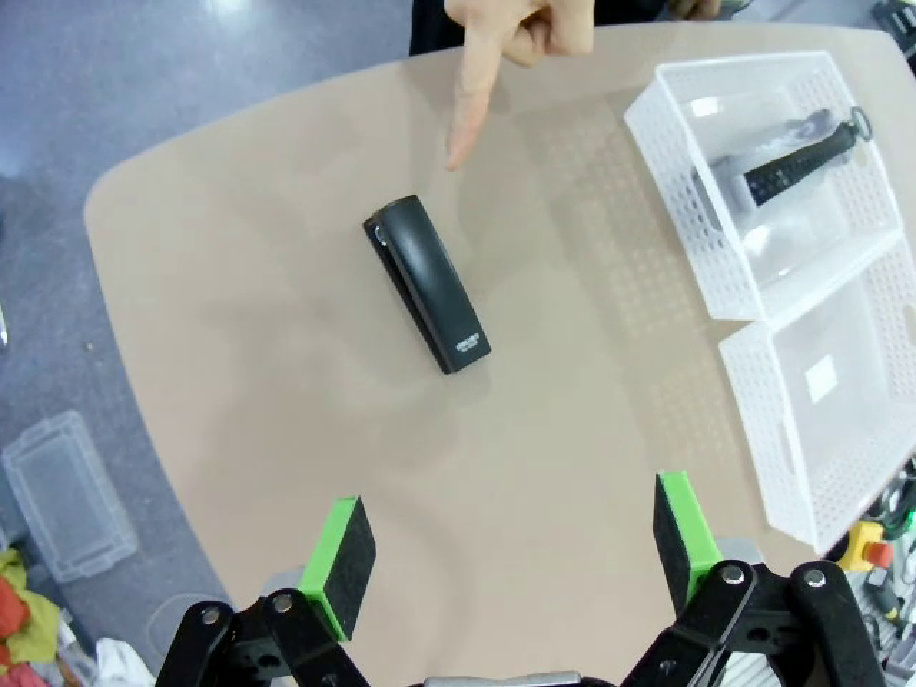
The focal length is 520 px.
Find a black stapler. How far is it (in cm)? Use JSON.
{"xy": [402, 235], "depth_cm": 30.0}
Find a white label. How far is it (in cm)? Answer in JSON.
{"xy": [822, 375], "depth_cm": 44.9}
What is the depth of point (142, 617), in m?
1.07
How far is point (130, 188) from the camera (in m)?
0.31
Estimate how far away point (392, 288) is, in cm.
35.2
